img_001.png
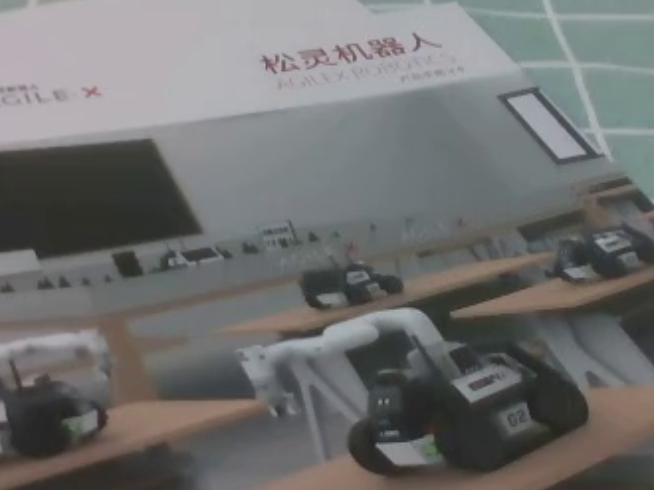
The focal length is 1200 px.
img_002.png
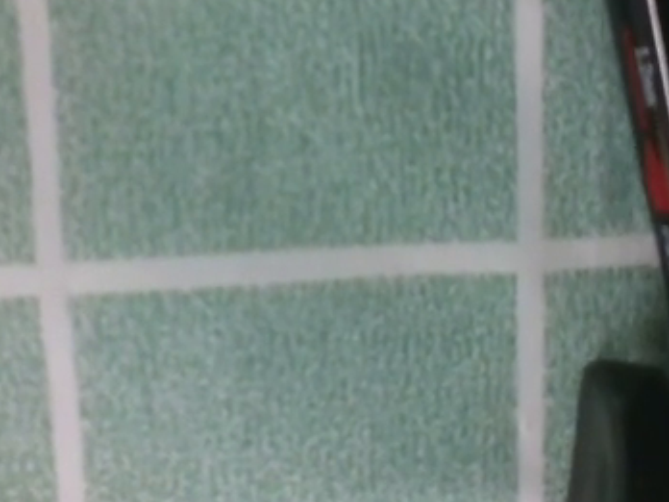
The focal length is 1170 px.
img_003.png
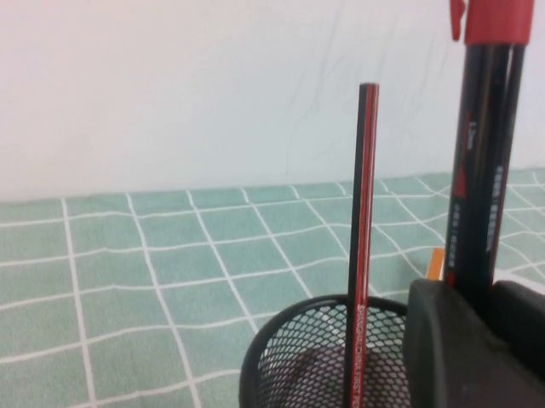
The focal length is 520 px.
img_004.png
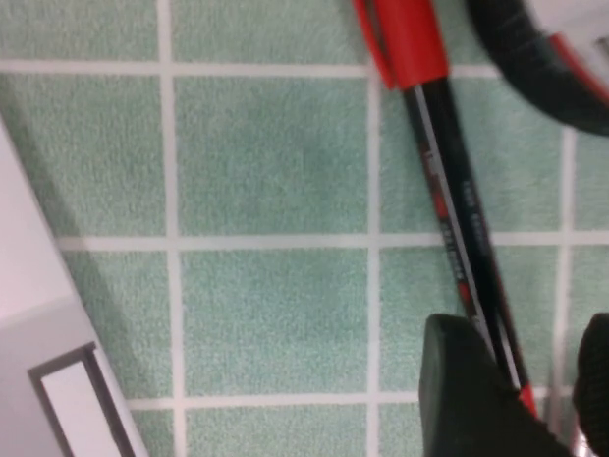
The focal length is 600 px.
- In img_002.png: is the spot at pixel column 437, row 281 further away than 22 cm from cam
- Nope.
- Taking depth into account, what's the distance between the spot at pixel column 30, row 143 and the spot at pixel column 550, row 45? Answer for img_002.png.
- 5.2 cm.
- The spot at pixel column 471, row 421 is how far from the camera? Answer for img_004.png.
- 7.3 cm.
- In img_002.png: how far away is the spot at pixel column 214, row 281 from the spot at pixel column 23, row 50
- 2.9 cm.
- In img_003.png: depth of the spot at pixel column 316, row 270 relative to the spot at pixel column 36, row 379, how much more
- 12.4 cm.
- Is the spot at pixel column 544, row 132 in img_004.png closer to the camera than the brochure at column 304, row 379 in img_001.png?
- Yep.
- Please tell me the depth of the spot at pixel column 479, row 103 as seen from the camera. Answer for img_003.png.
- 9.4 cm.
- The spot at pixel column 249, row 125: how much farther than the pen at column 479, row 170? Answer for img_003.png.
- 41.0 cm.
